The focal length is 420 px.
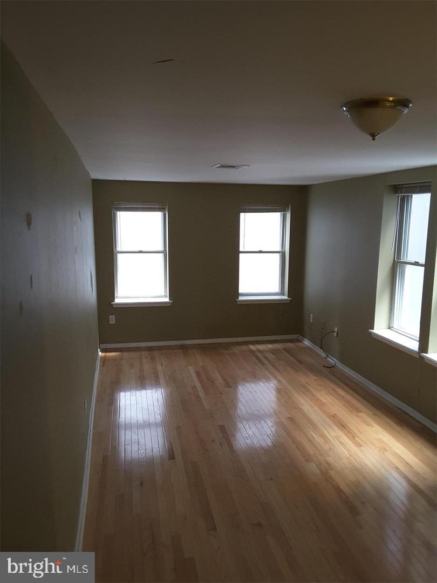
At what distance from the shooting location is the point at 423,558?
7.56 feet

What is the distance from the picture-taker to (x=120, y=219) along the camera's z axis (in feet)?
18.7

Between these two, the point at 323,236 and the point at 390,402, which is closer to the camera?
the point at 390,402

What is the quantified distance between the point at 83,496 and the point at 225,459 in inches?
42.3

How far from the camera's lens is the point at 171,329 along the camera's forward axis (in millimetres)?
6055

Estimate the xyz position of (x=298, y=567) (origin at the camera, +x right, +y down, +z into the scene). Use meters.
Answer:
(0.42, 1.46, 2.24)

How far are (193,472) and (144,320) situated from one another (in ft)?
10.3

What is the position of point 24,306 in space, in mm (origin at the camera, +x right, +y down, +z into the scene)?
(-571, 44, 1240)

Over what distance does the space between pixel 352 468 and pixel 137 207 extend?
4.12 metres

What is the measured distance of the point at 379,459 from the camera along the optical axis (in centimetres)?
323

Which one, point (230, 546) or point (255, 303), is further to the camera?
point (255, 303)

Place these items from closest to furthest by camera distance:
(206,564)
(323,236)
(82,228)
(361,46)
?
1. (361,46)
2. (206,564)
3. (82,228)
4. (323,236)

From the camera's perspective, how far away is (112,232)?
5617 mm

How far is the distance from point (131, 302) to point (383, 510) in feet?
13.4

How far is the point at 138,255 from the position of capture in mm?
5859

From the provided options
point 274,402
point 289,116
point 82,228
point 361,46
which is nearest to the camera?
point 361,46

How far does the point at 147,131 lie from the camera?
2.26 metres

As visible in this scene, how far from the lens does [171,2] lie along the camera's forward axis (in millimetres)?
891

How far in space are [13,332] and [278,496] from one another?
2.31 metres

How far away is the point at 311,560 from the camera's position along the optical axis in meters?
2.29

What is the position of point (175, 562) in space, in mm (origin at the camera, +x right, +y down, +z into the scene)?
(-230, 1452, 2264)

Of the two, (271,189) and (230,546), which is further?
(271,189)

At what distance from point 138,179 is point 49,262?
12.6 feet
